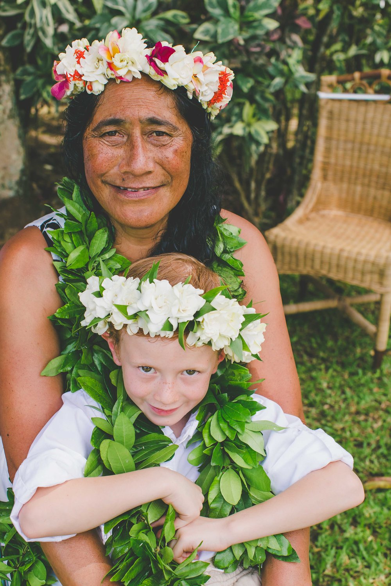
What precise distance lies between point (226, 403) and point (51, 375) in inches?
23.6

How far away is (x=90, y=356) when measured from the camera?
1883mm

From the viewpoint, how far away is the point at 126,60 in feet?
5.92

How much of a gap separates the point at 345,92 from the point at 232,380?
420cm

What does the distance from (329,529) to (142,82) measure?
2.24 meters

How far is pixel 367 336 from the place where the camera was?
13.9 ft

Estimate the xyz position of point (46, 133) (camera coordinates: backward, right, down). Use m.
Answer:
(-6.38, -1.77, -1.89)

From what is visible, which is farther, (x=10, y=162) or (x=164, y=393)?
(x=10, y=162)

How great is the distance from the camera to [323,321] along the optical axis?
4422mm

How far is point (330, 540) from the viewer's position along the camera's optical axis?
2.60 m

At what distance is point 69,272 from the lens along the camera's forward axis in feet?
6.32

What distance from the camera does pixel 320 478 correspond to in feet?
5.55

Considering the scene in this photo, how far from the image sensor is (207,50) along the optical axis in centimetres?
361

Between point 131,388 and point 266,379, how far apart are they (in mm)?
641

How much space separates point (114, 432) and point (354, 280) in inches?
91.3

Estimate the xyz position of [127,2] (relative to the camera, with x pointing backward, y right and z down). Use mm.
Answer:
(-3281, -416, -1770)

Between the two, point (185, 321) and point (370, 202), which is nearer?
point (185, 321)

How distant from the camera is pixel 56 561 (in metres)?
1.64

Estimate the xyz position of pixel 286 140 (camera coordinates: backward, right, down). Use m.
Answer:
(-5.46, 0.92, -1.54)

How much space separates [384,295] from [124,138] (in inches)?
90.7

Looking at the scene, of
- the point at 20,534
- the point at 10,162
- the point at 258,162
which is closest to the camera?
the point at 20,534

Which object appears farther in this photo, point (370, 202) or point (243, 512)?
point (370, 202)

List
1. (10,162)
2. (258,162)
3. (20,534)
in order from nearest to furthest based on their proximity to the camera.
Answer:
(20,534)
(10,162)
(258,162)
